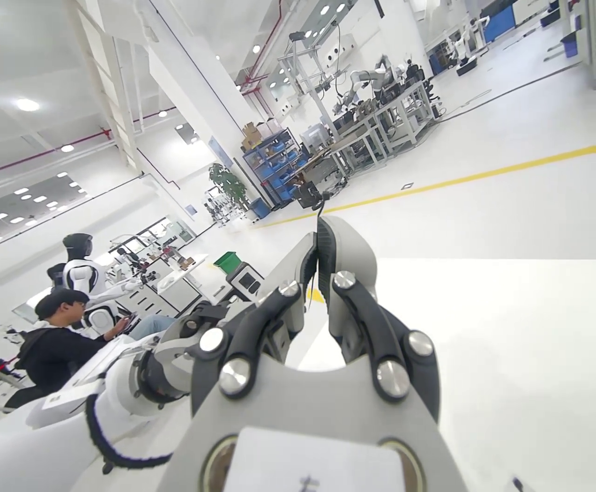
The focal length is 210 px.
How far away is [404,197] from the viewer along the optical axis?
2.24 metres

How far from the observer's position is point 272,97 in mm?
6204

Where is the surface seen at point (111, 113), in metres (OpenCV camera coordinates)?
(-4.890, -2.796, 4.980)

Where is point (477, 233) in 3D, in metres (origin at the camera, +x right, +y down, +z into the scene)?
(1.042, 0.020, 1.331)

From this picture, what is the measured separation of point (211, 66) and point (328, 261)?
5416mm

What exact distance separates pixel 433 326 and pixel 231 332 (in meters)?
0.36

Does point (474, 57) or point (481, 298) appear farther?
point (474, 57)

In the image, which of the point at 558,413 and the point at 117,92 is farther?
the point at 117,92

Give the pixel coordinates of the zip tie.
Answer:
[320,208]

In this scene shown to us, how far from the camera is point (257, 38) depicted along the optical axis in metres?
5.53

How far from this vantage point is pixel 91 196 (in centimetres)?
549.3

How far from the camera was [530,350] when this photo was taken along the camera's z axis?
0.25 m

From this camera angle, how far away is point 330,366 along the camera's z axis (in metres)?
0.38

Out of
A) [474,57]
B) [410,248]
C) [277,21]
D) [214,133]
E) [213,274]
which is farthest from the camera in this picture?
[277,21]

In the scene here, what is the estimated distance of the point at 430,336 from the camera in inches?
12.83

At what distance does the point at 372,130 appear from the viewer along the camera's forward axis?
139.58 inches

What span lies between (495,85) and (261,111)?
18.321ft

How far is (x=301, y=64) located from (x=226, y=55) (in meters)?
2.85
